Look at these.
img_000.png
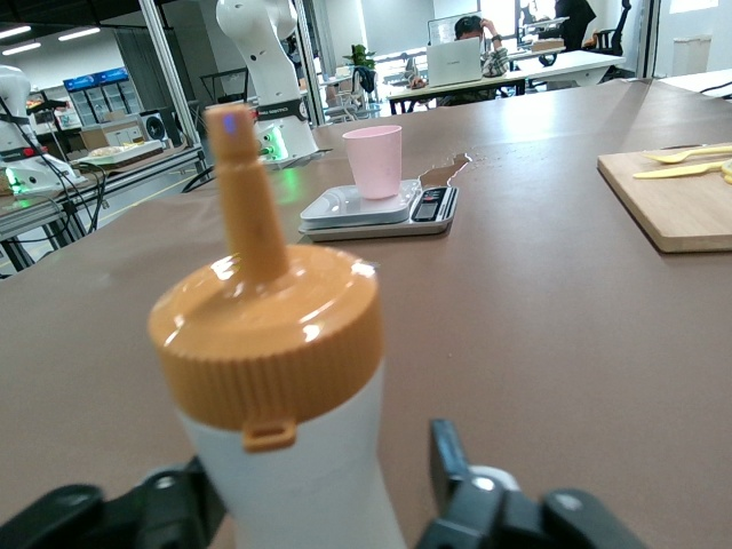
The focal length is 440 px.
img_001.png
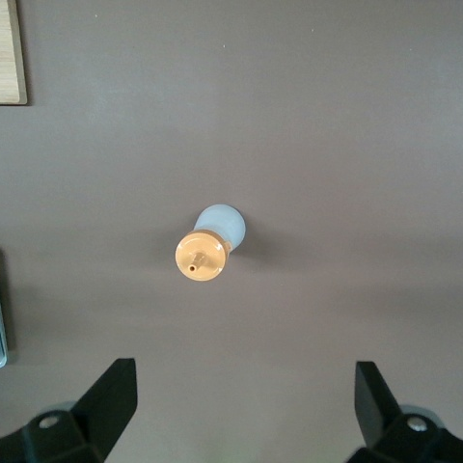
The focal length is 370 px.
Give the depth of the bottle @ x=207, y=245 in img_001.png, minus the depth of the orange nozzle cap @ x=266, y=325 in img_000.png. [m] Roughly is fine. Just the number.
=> 0.30
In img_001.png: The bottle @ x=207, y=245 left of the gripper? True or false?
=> true
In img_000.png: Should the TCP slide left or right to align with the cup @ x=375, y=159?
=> right
